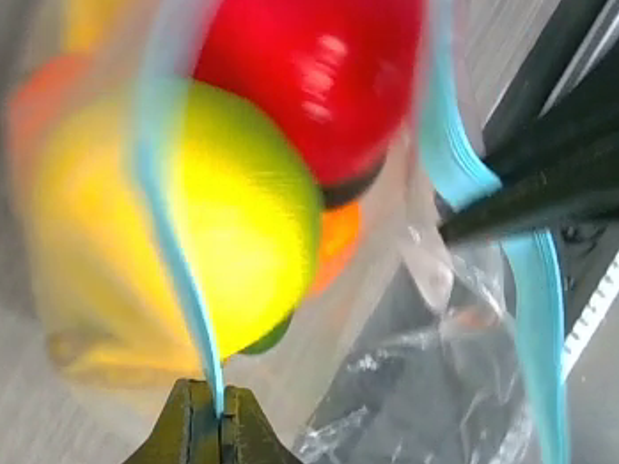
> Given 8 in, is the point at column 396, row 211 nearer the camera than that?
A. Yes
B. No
B
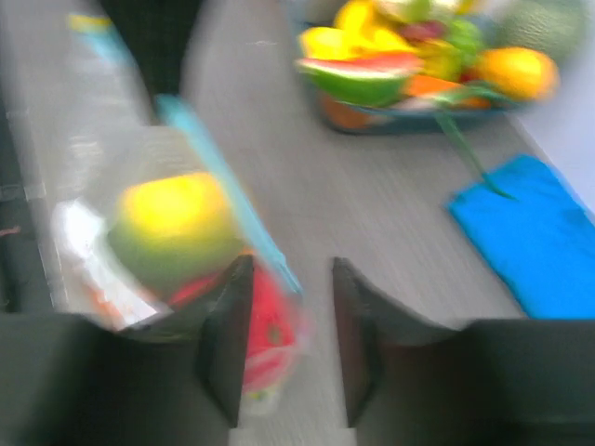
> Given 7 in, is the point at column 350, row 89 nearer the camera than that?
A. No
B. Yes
A
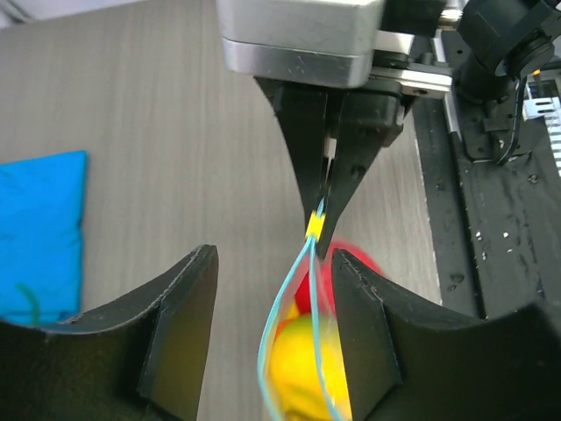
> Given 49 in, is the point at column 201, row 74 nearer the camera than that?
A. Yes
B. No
A
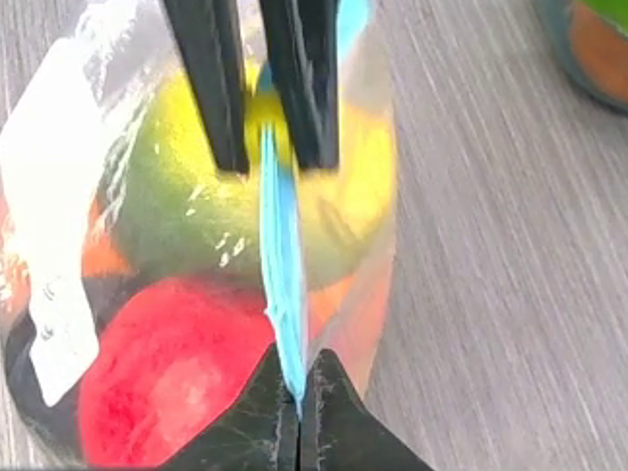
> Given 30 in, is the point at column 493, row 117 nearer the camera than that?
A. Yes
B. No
A
